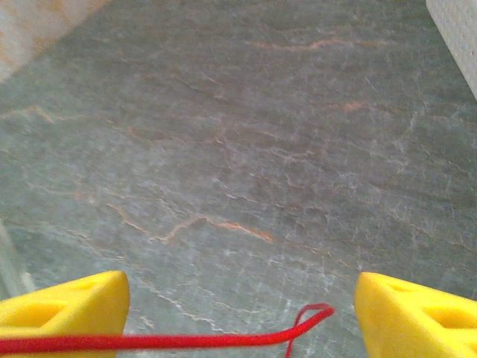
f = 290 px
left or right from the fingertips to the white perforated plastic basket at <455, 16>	right
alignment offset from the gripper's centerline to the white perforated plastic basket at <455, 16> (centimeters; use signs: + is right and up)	21.0, 8.9
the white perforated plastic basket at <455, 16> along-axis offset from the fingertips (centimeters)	25.7
